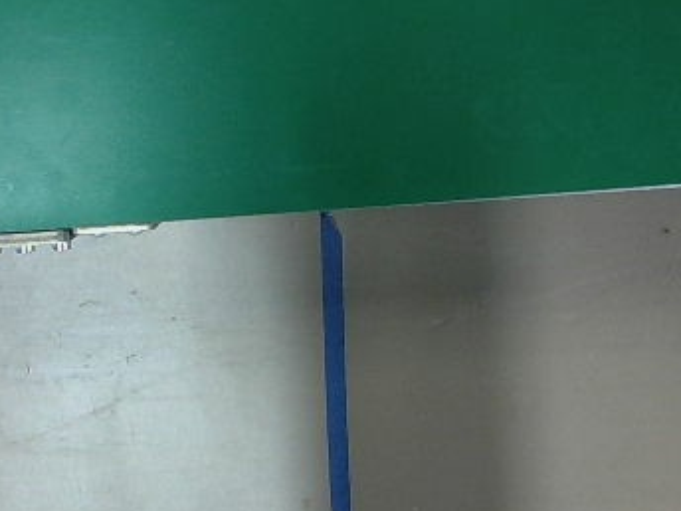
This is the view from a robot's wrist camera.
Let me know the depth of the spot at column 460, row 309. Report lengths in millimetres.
452 mm
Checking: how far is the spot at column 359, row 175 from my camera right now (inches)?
14.3 in
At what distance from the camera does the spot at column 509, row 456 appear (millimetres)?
467 mm
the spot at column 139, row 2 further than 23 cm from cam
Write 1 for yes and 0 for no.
1
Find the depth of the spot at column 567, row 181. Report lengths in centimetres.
37.0 cm
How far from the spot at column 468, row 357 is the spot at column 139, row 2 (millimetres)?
230 mm
